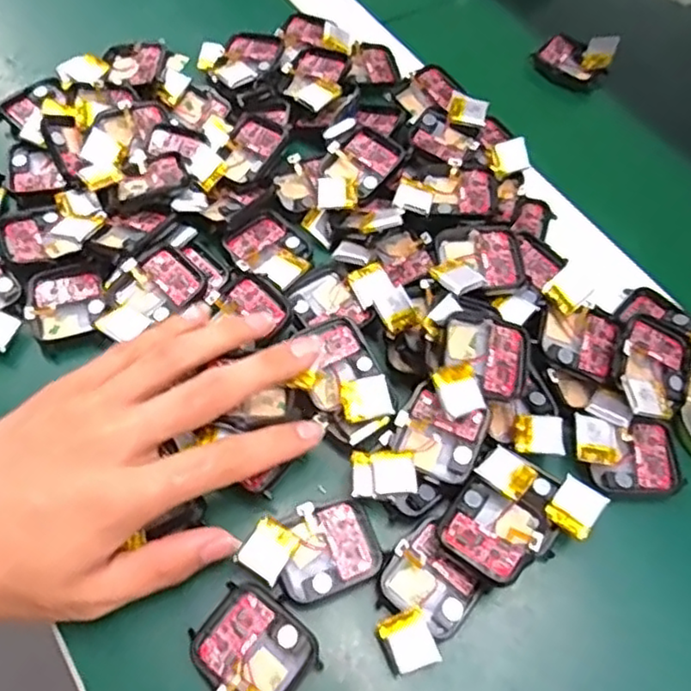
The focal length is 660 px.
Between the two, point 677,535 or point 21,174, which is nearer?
point 677,535

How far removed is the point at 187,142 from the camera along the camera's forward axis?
369 mm

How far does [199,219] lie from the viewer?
0.348m

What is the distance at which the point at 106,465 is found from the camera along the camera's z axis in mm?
250

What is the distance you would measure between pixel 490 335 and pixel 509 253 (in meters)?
0.055

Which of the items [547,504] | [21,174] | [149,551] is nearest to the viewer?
[149,551]

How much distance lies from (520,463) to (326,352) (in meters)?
0.101

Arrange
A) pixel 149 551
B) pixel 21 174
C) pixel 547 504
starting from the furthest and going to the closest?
pixel 21 174 > pixel 547 504 > pixel 149 551

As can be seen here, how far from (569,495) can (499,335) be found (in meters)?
0.076

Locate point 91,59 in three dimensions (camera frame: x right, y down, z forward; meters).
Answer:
(-0.154, -0.173, 0.397)

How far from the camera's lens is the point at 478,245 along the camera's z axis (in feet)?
1.092

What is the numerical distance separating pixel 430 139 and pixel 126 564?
0.895 ft

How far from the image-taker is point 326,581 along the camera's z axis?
10.59 inches

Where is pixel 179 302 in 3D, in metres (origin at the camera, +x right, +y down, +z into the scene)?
(-0.080, -0.021, 0.316)

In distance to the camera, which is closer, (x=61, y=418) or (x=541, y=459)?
(x=61, y=418)

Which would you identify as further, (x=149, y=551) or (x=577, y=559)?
(x=577, y=559)

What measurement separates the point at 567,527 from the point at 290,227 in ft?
0.675

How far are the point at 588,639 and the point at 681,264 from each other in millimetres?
275

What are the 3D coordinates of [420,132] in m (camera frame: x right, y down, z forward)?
(0.044, -0.123, 0.380)

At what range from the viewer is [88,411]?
263 millimetres

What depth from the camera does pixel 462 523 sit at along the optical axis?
0.275m

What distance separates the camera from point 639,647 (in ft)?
0.905

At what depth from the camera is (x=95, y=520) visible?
9.50 inches
